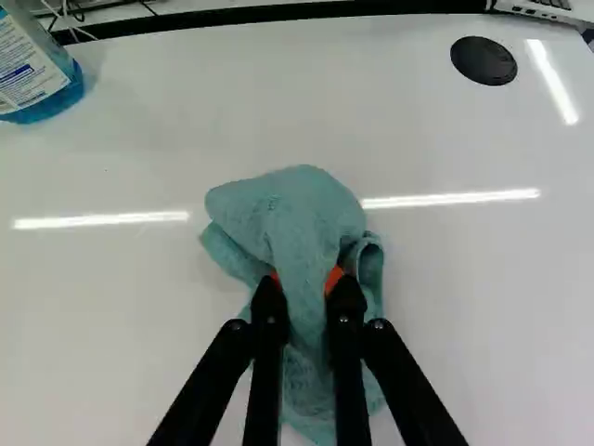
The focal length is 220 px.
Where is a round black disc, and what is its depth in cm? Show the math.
Pixel: (479, 58)
Edge pixels: (451, 48), (516, 74)
Size in the image = sqrt((516 - 451)^2 + (74 - 48)^2) = 70 px
True size ≈ 9.1 cm
Depth = focal length * true size / size in the image = 220 * 9.1 / 70 = 28.6 cm
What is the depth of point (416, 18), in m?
0.307
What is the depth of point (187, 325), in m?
0.193
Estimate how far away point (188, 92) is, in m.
0.270
